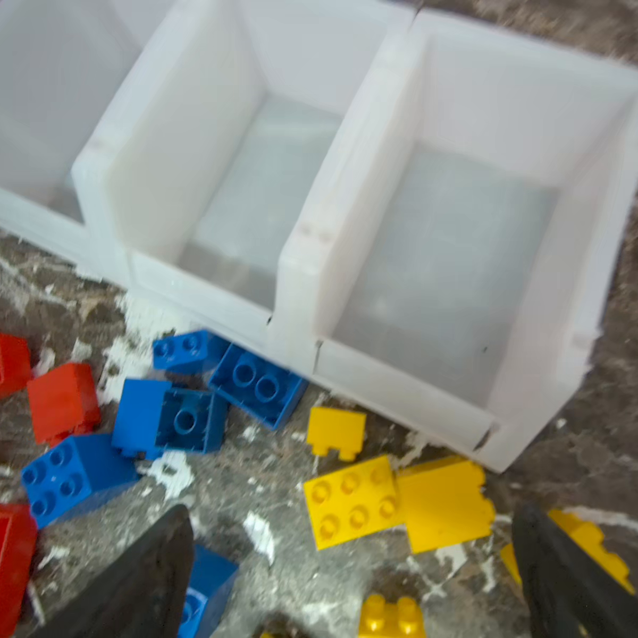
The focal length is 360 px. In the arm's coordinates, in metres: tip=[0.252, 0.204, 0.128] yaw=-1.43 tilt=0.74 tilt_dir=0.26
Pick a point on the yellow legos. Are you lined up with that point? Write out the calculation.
Yellow legos: at (351, 501)
Where the gripper would land if lowered vertically: (368, 472)
Gap right in the picture ≈ -0.009 m
Gap up in the picture ≈ -0.013 m
Picture right, in the arm's axes = (cos(yaw), sin(yaw)) = (cos(-1.43), sin(-1.43)) = (0.140, -0.990)
Picture up, in the arm's axes = (-sin(yaw), cos(yaw)) = (0.990, 0.140)
Move = gap right × picture right + gap up × picture up = -0.009 × (0.140, -0.990) + (-0.013) × (0.990, 0.140) = (-0.014, 0.007) m
Target = tip + move = (0.252, 0.204) + (-0.014, 0.007) = (0.238, 0.211) m
Distance to move = √((-0.014)² + 0.007²) = 0.016 m
Lined up (within 0.02 m)? 0.016 < 0.02, so yes
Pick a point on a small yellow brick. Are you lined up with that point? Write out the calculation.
Small yellow brick: at (388, 615)
Where the gripper would land if lowered vertically: (368, 472)
Gap right in the picture ≈ 0.009 m
Gap up in the picture ≈ -0.064 m
Picture right, in the arm's axes = (cos(yaw), sin(yaw)) = (cos(-1.43), sin(-1.43)) = (0.140, -0.990)
Picture up, in the arm's axes = (-sin(yaw), cos(yaw)) = (0.990, 0.140)
Move = gap right × picture right + gap up × picture up = 0.009 × (0.140, -0.990) + (-0.064) × (0.990, 0.140) = (-0.062, -0.018) m
Target = tip + move = (0.252, 0.204) + (-0.062, -0.018) = (0.190, 0.186) m
Distance to move = √((-0.062)² + (-0.018)²) = 0.065 m
Lined up (within 0.02 m)? 0.065 ≥ 0.02, so no
